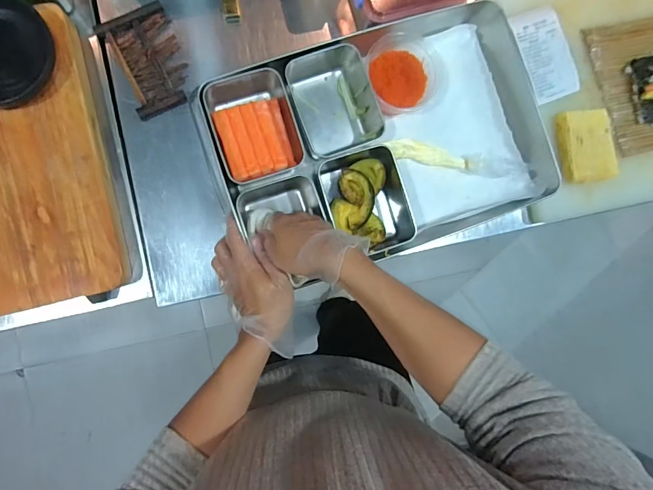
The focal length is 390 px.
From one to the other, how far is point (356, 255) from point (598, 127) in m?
0.451

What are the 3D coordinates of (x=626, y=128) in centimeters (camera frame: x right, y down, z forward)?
(45.7, -18.0, 65.2)

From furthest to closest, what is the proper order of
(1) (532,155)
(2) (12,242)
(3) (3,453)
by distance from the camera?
(3) (3,453), (1) (532,155), (2) (12,242)

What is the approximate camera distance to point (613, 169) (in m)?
0.609

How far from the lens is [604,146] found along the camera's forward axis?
0.613m

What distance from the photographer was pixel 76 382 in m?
1.251

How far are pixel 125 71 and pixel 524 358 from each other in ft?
5.253

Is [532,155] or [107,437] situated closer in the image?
[532,155]

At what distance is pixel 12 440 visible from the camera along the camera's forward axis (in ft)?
3.904

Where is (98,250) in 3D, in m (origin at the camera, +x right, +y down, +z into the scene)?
(-0.290, 0.007, 0.472)

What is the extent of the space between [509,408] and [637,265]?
5.525ft

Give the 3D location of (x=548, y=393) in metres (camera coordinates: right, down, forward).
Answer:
(0.184, 0.124, 0.353)

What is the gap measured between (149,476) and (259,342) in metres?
0.165

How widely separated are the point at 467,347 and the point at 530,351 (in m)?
1.412

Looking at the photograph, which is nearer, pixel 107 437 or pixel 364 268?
pixel 364 268

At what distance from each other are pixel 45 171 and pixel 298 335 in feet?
3.523

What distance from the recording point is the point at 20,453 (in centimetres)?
119.8

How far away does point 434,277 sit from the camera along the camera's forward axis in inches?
59.74

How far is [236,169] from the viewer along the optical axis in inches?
20.23

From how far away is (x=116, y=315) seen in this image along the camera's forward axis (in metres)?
1.272

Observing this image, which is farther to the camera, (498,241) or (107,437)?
(498,241)

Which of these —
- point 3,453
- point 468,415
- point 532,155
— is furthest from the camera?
point 3,453

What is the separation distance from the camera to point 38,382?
1222 millimetres
